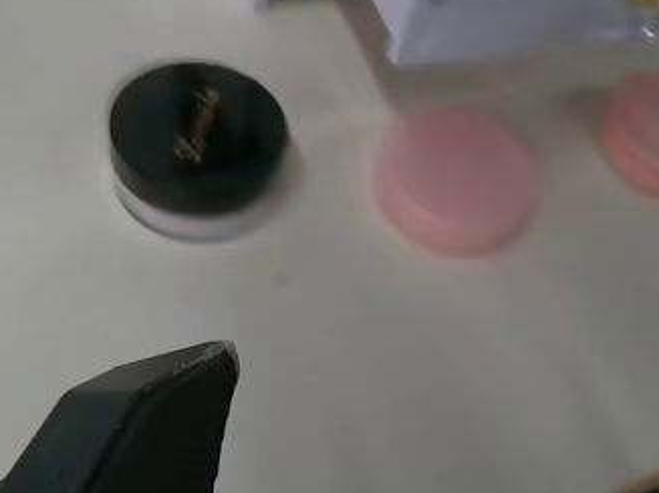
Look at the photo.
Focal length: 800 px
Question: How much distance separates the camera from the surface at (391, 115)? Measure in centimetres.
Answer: ~29.7 centimetres

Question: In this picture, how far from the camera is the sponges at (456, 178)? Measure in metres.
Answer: ~0.270 metres

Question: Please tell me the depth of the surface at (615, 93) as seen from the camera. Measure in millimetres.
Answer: ~309 millimetres

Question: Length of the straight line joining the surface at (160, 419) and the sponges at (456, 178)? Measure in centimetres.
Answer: ~20.5 centimetres

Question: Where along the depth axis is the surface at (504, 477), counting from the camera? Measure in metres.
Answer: ~0.226 metres

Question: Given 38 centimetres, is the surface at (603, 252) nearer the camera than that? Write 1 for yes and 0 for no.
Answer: 1

